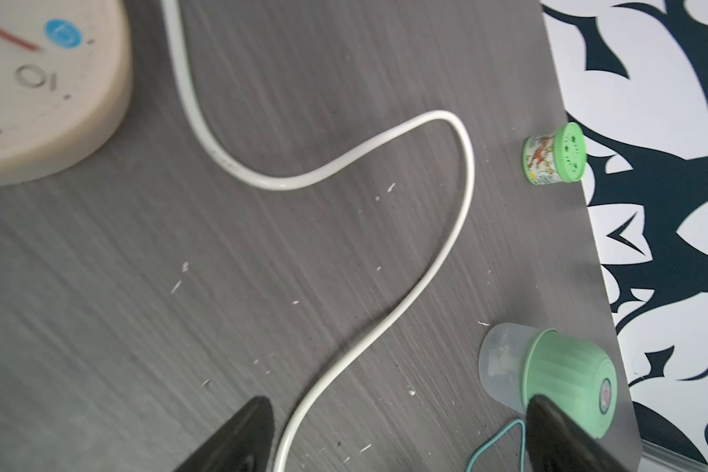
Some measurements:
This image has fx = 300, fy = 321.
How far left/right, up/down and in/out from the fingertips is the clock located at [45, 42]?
left: 134 millimeters, up: 102 millimeters, forward: 73 millimeters
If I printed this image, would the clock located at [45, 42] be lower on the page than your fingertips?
no
